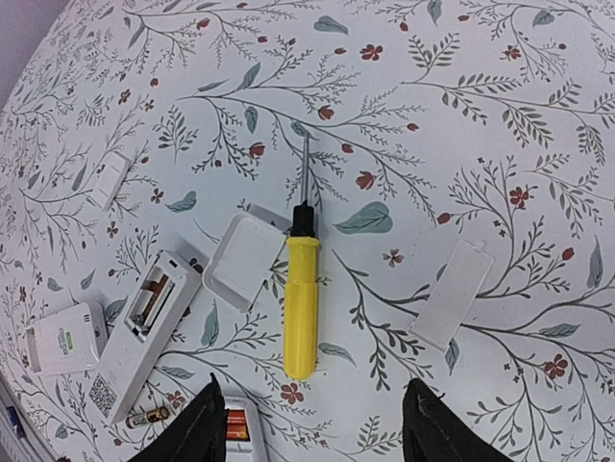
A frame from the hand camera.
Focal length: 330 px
closer one? the spot at pixel x=119, y=267 / the spot at pixel x=577, y=90 -> The spot at pixel x=577, y=90.
Guess how far the spot at pixel x=323, y=211 is from the lens. I need it in metres. -> 0.199 m.
Length of the straight line joining the spot at pixel x=572, y=374 and the spot at pixel x=577, y=90? I need it in metres. -> 0.193 m.
Please report the distance between the lens and the spot at pixel x=482, y=93. I need it in metres. -> 0.186 m.
What's the 3D distance the spot at pixel x=482, y=93 to the spot at pixel x=371, y=300? I need it in metres. -> 0.154 m.
How far away does the spot at pixel x=572, y=374 sit from the point where this was shot? I need it in metres. -> 0.141 m.
What depth would a depth sensor at the camera report for the spot at pixel x=371, y=300? I need it in metres. -> 0.182 m.
